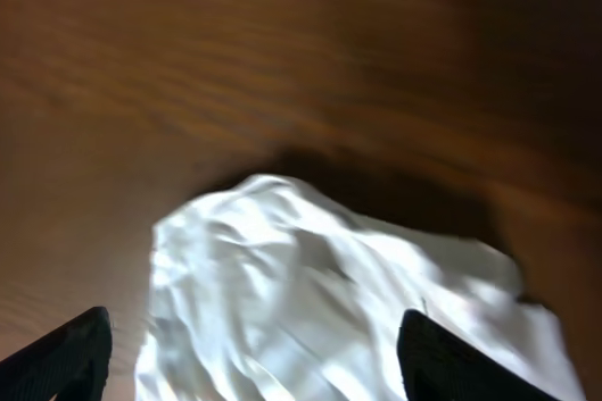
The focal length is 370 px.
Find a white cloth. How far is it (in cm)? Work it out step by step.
Position in the image: (315, 307)
Opposite edges: (150, 291), (521, 291)
Apparent span = 521 - 150 = 371 px
Actual span ≈ 24.9 cm
Depth = focal length · actual span / apparent span = 370 · 24.9 / 371 = 24.8 cm
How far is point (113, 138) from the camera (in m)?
0.28
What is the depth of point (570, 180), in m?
0.24
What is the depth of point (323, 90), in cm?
25.6
